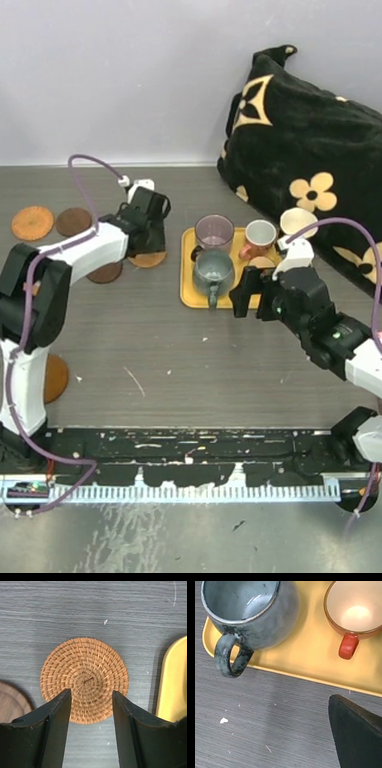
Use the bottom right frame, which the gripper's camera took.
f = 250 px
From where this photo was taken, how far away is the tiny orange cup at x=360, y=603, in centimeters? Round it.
27 centimeters.
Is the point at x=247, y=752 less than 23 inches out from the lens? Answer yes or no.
Yes.
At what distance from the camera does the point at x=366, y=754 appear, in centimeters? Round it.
The point at x=366, y=754 sits about 10 centimeters away.
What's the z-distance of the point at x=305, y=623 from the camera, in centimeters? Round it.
30 centimeters, roughly.
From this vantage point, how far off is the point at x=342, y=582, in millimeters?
Roughly 244 millimeters from the viewpoint.
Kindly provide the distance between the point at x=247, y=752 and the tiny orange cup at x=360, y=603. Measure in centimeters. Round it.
I get 21 centimeters.
